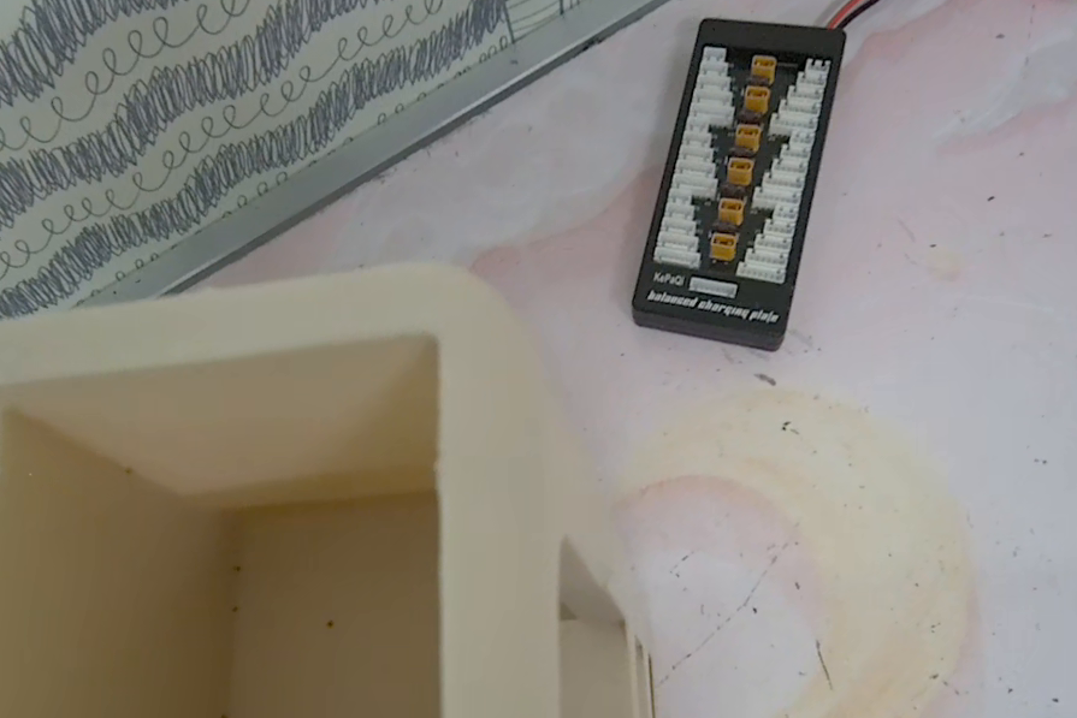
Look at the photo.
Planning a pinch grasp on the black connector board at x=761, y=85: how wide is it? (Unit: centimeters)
Around 6.5 cm across.

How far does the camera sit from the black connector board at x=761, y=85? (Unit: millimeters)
About 371 mm.

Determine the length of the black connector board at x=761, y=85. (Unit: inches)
close to 5.7 in

